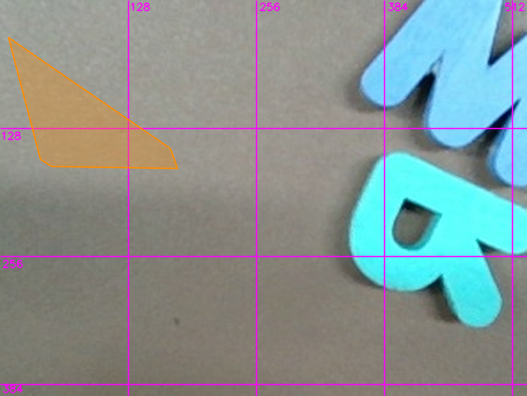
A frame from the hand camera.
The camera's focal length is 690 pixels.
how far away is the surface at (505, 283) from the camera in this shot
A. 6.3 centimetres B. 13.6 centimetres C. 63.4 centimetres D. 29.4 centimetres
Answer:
B
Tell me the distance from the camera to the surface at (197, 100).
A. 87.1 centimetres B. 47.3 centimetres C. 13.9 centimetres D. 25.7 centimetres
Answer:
C
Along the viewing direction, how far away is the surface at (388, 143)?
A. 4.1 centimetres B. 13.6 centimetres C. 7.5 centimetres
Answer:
B
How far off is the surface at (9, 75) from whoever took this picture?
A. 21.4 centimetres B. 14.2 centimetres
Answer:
B
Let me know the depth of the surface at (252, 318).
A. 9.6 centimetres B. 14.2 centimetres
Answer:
B
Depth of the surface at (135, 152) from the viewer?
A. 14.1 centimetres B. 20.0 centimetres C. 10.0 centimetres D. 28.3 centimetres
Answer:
A
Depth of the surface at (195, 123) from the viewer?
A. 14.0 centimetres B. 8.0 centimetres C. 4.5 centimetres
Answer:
A
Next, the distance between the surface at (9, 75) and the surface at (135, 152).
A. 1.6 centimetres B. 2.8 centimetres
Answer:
B
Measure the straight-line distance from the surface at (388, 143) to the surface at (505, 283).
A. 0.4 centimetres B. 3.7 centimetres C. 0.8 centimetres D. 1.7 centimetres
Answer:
B
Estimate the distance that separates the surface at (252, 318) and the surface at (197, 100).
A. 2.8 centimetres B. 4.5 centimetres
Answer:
B
